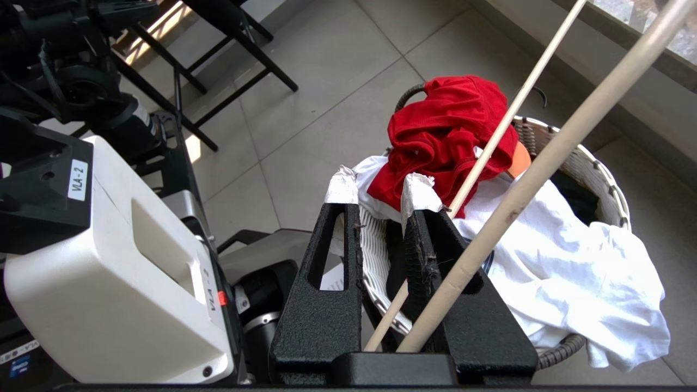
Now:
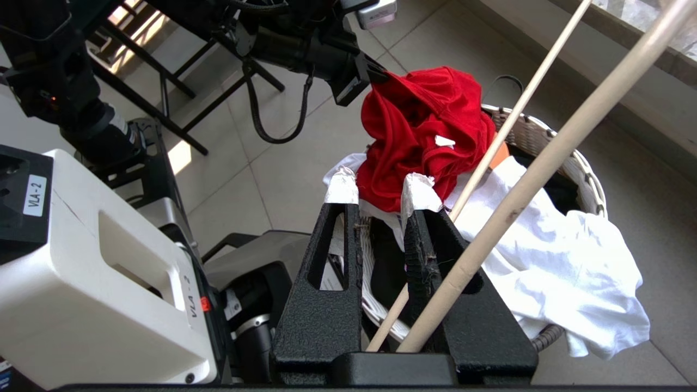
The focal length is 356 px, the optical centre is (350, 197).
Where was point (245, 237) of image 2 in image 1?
[257, 234]
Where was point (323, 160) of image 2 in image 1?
[333, 161]
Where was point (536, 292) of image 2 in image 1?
[559, 301]
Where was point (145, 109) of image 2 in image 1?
[158, 102]
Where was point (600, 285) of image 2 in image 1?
[623, 296]
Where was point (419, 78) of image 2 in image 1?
[444, 85]
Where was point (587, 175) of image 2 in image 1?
[611, 188]
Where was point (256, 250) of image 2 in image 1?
[266, 248]
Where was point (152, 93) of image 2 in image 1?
[165, 87]
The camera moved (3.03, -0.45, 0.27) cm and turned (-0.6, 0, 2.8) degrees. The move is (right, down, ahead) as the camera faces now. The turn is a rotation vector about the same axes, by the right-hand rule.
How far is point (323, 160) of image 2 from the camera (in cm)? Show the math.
Same point in image 1: (333, 161)
Lens distortion: small
With the camera's turn undone = (333, 161) rotated by (0.6, 0, -2.8) degrees = (331, 158)
Disparity in x = 331 - 323 = 8 px, too small to triangulate
Estimated depth ≈ 110.5 cm
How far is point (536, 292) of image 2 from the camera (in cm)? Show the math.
Same point in image 1: (559, 301)
Lens distortion: small
With the camera's turn undone = (559, 301) rotated by (0.6, 0, -2.8) degrees = (563, 287)
Disparity in x = 563 - 536 = 27 px
Pixels from centre = 563 - 350 = 213 px
Depth = (focal length * move right - pixels from centre * move ahead) / disparity = (356 * 3.03 - 213 * 0.27) / 27 = (1078.68 - 57.51) / 27 = 1021.17 / 27 = 37.8 cm
